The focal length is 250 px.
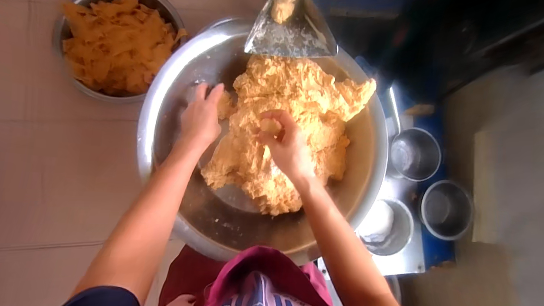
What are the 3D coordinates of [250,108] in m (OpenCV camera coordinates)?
(-0.046, -0.094, 0.526)

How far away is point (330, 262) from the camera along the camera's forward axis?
382 mm

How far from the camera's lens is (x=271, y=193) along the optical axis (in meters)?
0.51

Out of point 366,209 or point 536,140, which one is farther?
point 536,140

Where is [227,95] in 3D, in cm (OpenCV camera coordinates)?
(-10.0, -13.0, 56.0)

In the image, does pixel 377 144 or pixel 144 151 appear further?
pixel 377 144

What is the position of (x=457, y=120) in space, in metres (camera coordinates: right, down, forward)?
(0.609, -0.106, 0.819)

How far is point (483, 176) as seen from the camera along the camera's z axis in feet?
2.52

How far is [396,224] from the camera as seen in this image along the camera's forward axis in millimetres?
799

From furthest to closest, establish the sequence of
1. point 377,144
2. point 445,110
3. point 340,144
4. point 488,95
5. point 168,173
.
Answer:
1. point 445,110
2. point 488,95
3. point 340,144
4. point 377,144
5. point 168,173

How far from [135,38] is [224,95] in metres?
0.78

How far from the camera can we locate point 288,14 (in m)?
0.47

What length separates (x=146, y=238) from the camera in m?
0.32

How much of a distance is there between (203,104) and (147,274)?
292 mm

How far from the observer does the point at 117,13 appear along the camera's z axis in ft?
3.79

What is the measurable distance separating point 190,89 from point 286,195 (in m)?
0.30

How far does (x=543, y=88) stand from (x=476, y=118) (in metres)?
0.16

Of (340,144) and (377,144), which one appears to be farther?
(340,144)

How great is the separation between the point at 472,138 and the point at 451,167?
11.6 cm

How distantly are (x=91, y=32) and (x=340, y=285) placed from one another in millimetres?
1362

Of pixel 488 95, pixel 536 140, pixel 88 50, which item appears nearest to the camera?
pixel 536 140

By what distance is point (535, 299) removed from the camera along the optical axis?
25.80 inches

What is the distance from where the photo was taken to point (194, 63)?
481 millimetres
